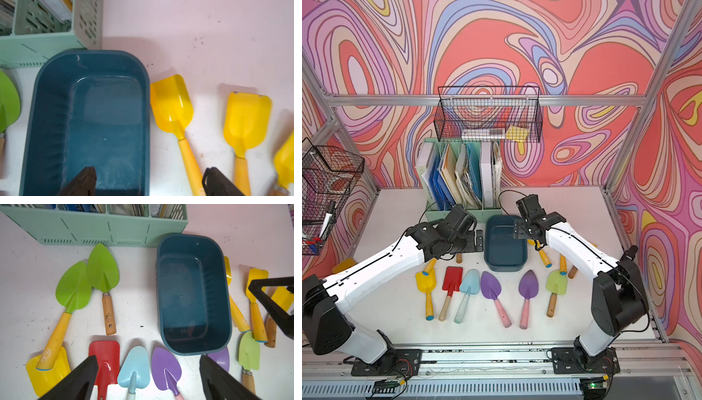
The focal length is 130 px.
- How far does the arm still need to advance before the fingertips are even with the storage box @ (x=51, y=108)? Answer in millimeters. Just the number.
= 138
- How far left/right must the TCP travel to sit in line with the storage box @ (x=51, y=108)? Answer in millimeters. Just the number. Positive means right.
= -179
